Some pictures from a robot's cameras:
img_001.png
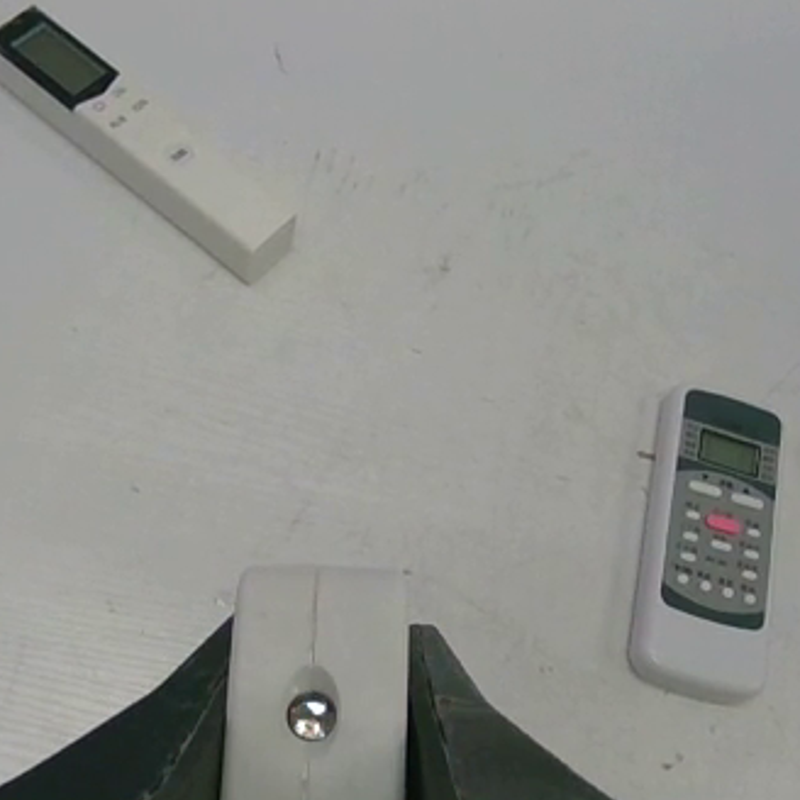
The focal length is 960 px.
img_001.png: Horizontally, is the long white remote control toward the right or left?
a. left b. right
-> a.
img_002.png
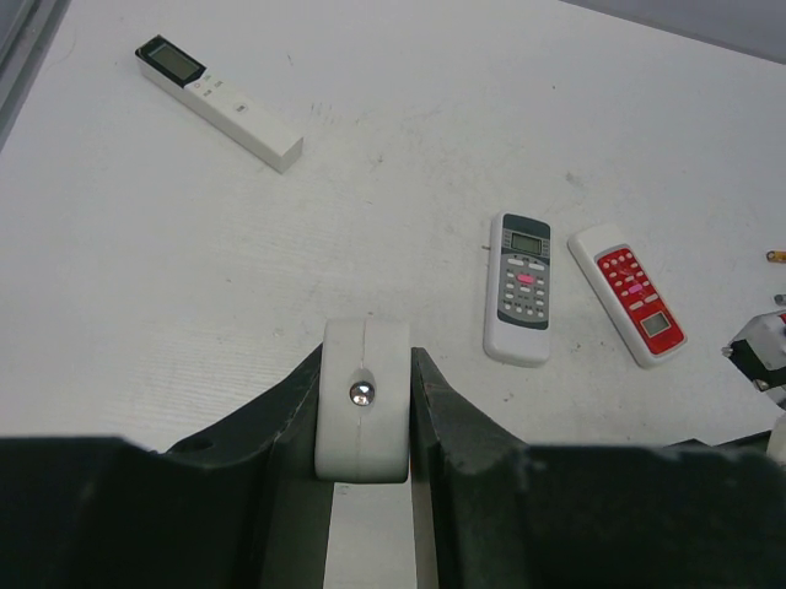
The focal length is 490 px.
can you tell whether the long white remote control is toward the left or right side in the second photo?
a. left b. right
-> a.
